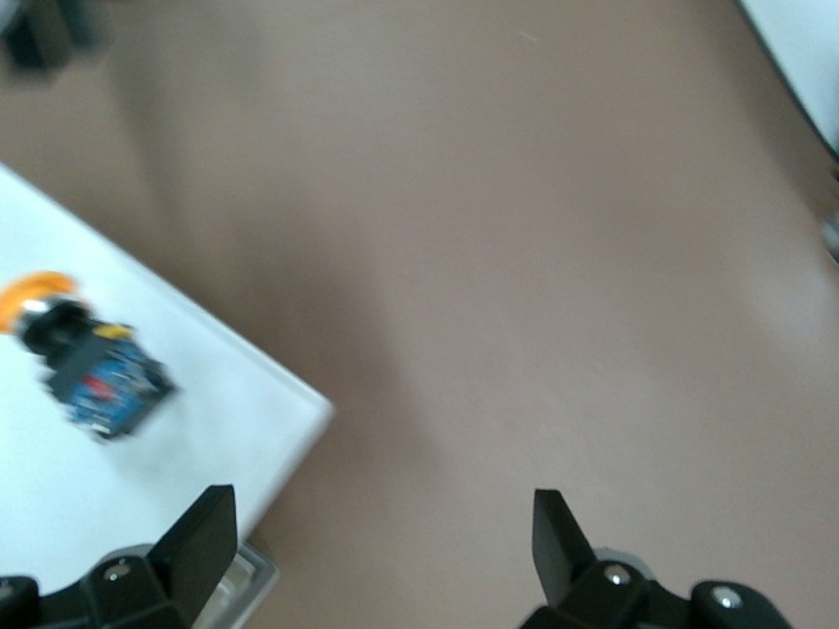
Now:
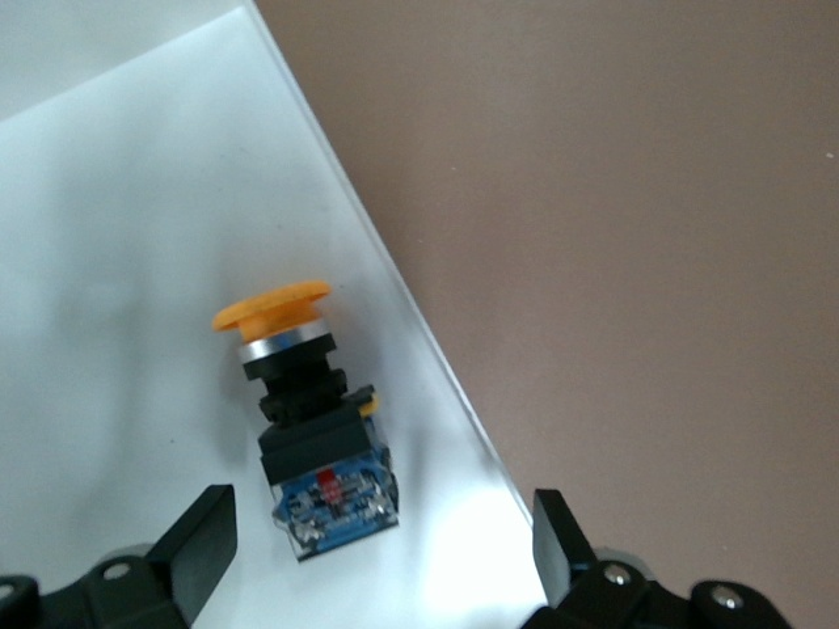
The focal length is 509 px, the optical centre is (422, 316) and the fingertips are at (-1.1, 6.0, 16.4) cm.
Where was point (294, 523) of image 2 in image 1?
[90, 422]
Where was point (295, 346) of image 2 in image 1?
[42, 315]
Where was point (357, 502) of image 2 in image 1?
[120, 389]
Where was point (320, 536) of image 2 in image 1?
[109, 422]
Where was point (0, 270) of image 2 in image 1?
out of view
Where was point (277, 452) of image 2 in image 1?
[54, 382]
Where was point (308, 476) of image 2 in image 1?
[79, 386]
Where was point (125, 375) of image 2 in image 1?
out of view
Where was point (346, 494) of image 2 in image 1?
[110, 387]
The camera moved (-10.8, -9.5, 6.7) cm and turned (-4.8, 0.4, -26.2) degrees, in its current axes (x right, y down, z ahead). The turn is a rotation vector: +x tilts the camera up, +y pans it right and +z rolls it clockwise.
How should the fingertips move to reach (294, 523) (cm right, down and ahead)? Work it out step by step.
Match in image 1: (90, 422)
Lens distortion: small
Corrected for the turn = (90, 422) rotated by (4.8, -0.4, 26.2) degrees = (82, 222)
Disparity in y = 222 - 523 = -301 px
Pixels from centre = 222 - 316 = -94 px
Depth = (focal length * move down - pixels from centre * move ahead) / disparity = (509 * (-9.5) - (-94) * 6.7) / (-301) = (-4835.5 - (-629.8)) / (-301) = -4205.7 / (-301) = 14.0 cm
Right of the camera = (x - centre x) * depth / focal length = (294 - 422) * 14.0 / 509 = -3.5 cm
Down from the camera = (y - centre y) * depth / focal length = (523 - 316) * 14.0 / 509 = 5.7 cm
Offset = (right, down, depth) - fingertips = (-3.5, 5.7, 14.0) - (-1.1, 6.0, 16.4) = (-2.4, -0.3, -2.4) cm
Between the fingers? maybe
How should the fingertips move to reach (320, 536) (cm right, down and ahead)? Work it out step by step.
Match in image 1: (109, 422)
Lens distortion: small
Corrected for the turn = (109, 422) rotated by (4.8, -0.4, 26.2) degrees = (100, 231)
Disparity in y = 231 - 536 = -305 px
Pixels from centre = 231 - 316 = -85 px
Depth = (focal length * move down - pixels from centre * move ahead) / disparity = (509 * (-9.5) - (-85) * 6.7) / (-305) = (-4835.5 - (-569.5)) / (-305) = -4266 / (-305) = 14.0 cm
Right of the camera = (x - centre x) * depth / focal length = (320 - 422) * 14.0 / 509 = -2.8 cm
Down from the camera = (y - centre y) * depth / focal length = (536 - 316) * 14.0 / 509 = 6.1 cm
Offset = (right, down, depth) - fingertips = (-2.8, 6.1, 14.0) - (-1.1, 6.0, 16.4) = (-1.7, 0.1, -2.4) cm
Between the fingers? yes
